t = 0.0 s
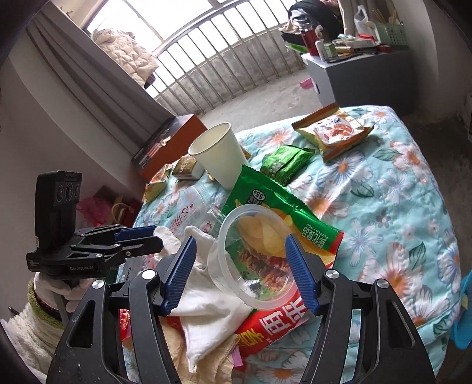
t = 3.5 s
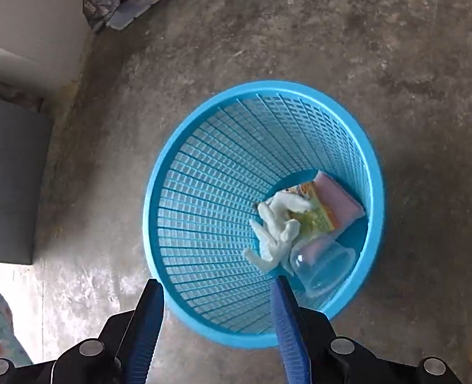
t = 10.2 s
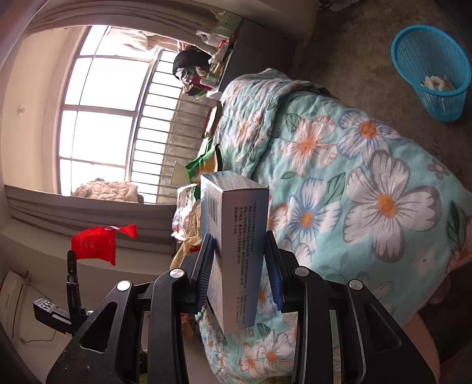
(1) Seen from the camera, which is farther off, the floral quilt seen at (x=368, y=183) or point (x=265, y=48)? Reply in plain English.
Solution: I'd go with point (x=265, y=48).
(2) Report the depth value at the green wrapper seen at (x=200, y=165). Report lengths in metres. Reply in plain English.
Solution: Roughly 0.407 m.
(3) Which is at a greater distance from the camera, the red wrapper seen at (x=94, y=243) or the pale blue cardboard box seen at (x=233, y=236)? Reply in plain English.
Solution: My answer is the red wrapper.
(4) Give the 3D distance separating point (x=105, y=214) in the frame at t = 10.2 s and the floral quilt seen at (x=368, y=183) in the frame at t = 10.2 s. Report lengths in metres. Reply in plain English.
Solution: Straight line: 1.750 m.
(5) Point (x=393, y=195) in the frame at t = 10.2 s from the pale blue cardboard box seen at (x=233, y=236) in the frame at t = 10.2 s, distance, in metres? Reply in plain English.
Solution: About 0.107 m, straight-line.
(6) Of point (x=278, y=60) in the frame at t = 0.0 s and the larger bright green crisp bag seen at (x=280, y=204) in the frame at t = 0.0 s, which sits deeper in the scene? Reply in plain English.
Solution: Point (x=278, y=60) in the frame at t = 0.0 s, I'd say.
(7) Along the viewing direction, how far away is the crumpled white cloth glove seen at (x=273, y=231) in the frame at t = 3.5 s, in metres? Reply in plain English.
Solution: It's about 0.428 m away.
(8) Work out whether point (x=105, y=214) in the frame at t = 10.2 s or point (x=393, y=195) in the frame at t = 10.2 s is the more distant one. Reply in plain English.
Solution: Point (x=105, y=214) in the frame at t = 10.2 s is further away.
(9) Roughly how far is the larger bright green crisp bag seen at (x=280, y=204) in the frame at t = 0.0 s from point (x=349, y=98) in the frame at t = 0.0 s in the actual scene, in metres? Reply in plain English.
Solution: That's roughly 0.802 m.
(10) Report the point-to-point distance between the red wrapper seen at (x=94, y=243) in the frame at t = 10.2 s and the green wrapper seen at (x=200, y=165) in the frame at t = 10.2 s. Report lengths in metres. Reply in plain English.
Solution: Somewhere around 0.308 m.
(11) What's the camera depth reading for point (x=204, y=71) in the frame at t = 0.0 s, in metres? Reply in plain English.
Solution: That's 1.732 m.
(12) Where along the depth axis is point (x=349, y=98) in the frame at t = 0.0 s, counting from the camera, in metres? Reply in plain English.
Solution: Looks like 0.652 m.
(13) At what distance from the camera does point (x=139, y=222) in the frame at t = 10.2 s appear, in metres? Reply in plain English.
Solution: Approximately 1.449 m.
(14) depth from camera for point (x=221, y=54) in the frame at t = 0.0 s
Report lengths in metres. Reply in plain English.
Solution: Around 1.551 m.
